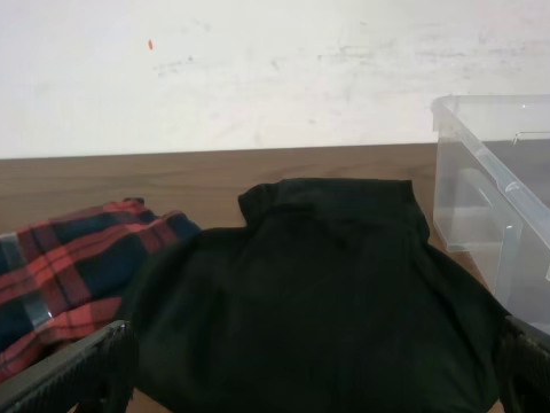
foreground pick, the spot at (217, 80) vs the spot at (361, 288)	the spot at (361, 288)
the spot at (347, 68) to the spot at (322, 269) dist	361mm
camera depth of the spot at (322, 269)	301mm
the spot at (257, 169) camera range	554mm
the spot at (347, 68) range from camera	546mm
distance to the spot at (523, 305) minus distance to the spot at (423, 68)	-299mm
